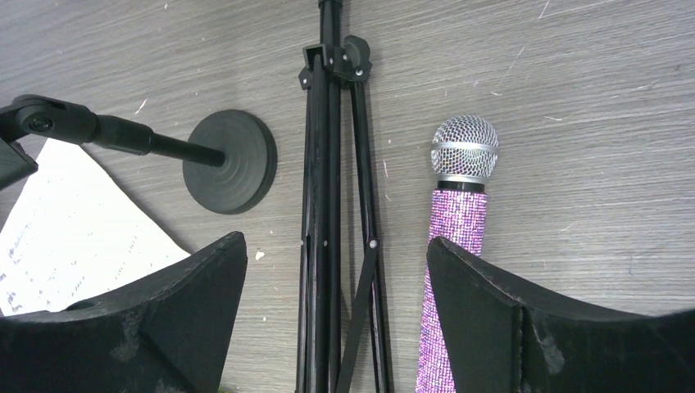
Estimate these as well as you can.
| L/R of the purple-glitter microphone w.r.t. gripper | right |
| the purple-glitter microphone along-axis offset from the gripper tips (centimeters) | 10.8 |
